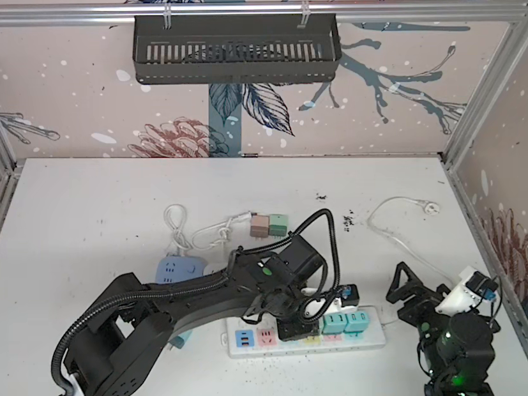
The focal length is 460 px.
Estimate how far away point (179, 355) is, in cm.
90.7
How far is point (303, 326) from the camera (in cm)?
78.4
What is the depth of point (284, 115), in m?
1.187
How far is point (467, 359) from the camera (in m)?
0.629
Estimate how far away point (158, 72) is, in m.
0.929
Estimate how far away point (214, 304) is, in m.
0.592
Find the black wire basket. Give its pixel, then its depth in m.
(206, 50), 1.076 m
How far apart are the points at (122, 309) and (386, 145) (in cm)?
94.2
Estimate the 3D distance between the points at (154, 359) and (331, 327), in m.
0.452
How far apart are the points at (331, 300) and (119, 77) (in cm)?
70.2
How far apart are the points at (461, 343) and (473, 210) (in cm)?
65.7
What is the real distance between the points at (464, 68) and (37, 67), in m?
0.986
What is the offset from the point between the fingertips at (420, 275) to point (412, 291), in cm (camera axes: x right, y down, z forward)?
-5.2, 1.2, -8.5
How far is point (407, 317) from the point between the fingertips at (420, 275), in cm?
10.8
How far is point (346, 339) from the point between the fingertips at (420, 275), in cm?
18.1
